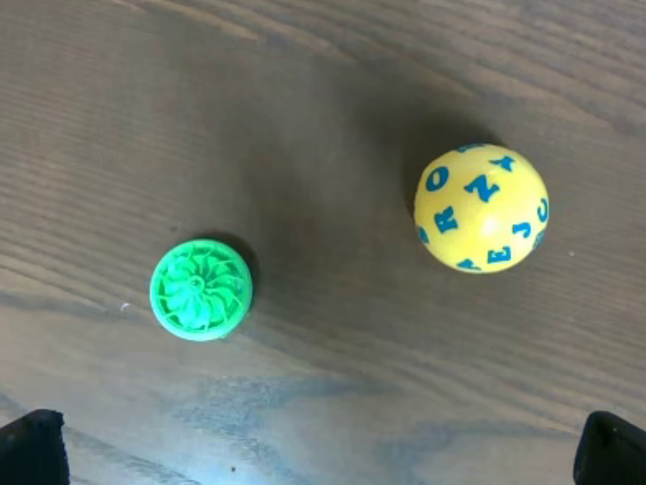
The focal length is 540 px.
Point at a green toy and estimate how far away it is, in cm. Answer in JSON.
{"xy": [201, 276], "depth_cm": 27.1}
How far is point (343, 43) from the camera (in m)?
0.330
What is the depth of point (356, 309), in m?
0.297
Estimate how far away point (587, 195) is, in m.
0.314
